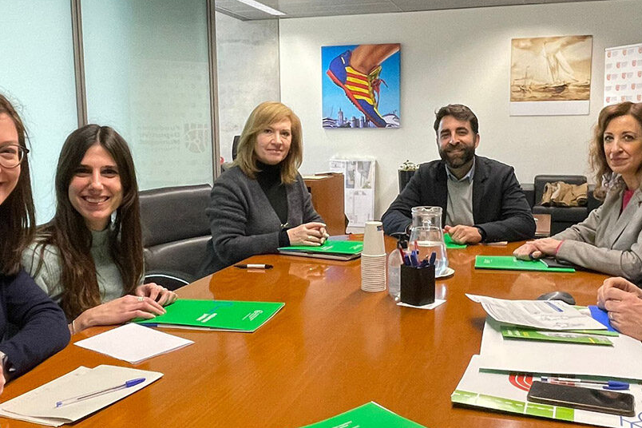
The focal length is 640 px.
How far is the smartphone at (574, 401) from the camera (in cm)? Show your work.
Edge pixels: (529, 389), (634, 406)
Real span parallel to the image plane ≈ 18.1 cm
Span in the image = √((634 - 529)² + (406 - 389)²) = 106 px
Distance = focal length × real span / span in the image = 640 × 18.1 / 106 = 109.3 cm
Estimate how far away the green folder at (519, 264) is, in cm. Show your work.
Edge pixels: (474, 264), (574, 268)
Real span parallel to the image plane ≈ 35.2 cm
Span in the image = √((574 - 474)² + (268 - 264)²) = 100 px
Distance = focal length × real span / span in the image = 640 × 35.2 / 100 = 225.3 cm
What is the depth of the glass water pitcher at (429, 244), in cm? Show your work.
Edge pixels: (425, 206), (437, 277)
Real span parallel to the image plane ≈ 22.6 cm
Span in the image = √((437 - 425)² + (277 - 206)²) = 72 px
Distance = focal length × real span / span in the image = 640 × 22.6 / 72 = 200.9 cm
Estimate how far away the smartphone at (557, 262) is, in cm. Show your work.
Edge pixels: (538, 260), (573, 268)
Real span parallel to the image plane ≈ 13.1 cm
Span in the image = √((573 - 538)² + (268 - 260)²) = 36 px
Distance = focal length × real span / span in the image = 640 × 13.1 / 36 = 232.9 cm
